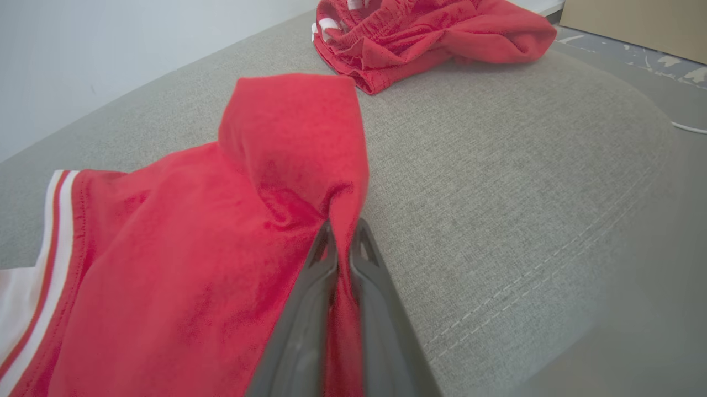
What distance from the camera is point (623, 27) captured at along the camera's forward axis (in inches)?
26.50

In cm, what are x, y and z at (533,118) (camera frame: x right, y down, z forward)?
(12.3, -6.9, 18.0)

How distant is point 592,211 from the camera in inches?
5.36

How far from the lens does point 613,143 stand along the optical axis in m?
0.158

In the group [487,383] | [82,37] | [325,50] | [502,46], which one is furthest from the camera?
[82,37]

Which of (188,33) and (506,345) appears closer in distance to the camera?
(506,345)

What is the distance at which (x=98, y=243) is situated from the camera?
142 millimetres

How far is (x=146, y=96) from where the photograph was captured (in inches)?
11.56

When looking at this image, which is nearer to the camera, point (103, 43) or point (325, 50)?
point (325, 50)

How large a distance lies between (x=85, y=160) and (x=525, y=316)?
340mm

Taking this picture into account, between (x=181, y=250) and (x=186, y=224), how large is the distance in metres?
0.013

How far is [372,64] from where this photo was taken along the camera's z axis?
19.9 cm

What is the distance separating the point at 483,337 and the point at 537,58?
22.3cm

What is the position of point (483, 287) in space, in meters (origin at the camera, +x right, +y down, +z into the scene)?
(0.061, 0.032, 0.124)

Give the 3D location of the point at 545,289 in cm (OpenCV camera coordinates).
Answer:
(8.8, 3.2, 12.0)

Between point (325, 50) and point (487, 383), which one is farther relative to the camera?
point (325, 50)

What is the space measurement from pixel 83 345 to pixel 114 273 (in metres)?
0.034

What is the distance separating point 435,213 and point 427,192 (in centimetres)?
1.5

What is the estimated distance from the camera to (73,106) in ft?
1.584

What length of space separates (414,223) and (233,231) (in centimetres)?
9.2

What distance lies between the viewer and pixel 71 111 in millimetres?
484

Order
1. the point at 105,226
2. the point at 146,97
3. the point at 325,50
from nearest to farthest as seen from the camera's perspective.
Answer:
the point at 105,226 < the point at 325,50 < the point at 146,97

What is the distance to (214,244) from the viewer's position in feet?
0.394
